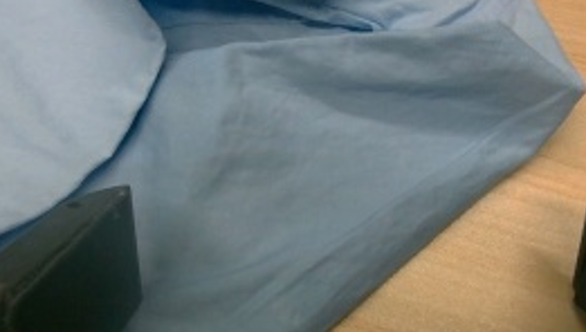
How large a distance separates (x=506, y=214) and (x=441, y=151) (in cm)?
1.9

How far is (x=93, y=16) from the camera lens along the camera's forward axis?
0.388ft

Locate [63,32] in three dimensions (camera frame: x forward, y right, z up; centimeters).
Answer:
(11.7, -5.4, 3.2)

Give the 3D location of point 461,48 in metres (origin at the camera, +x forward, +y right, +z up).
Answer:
(0.097, 0.034, 0.024)

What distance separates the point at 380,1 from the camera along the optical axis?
4.50 inches

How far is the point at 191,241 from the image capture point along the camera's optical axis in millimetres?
90

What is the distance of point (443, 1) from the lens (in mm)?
112

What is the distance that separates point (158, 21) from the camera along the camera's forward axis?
0.387ft

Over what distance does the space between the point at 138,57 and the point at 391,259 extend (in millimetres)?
70

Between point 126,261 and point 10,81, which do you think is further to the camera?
point 10,81

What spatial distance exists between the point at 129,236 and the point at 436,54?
2.66 inches

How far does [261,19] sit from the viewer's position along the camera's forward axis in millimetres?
116

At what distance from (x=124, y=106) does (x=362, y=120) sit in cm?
5.0

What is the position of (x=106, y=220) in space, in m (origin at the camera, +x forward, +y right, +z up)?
(0.074, -0.028, -0.008)

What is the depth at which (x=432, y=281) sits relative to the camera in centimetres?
8.9

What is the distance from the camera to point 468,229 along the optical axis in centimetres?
8.9

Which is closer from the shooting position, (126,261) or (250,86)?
(126,261)

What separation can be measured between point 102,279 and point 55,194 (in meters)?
0.032

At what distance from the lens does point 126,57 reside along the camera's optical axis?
11.0 centimetres

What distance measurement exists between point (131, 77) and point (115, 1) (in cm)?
2.3
